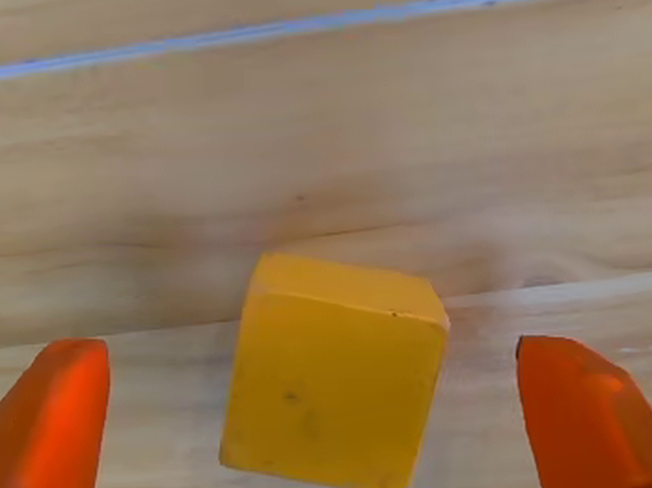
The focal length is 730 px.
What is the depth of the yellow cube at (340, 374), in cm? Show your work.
Real span ≈ 4.0 cm
Opposite edges: (236, 356), (434, 391)
Span in pixels = √((434 − 236)² + (391 − 356)²) = 201 px
Depth = focal length × real span ÷ span in pixels = 730 × 4.0 ÷ 201 = 14.5 cm
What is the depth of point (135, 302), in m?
0.18
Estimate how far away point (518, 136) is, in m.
0.17
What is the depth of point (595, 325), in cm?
17.9
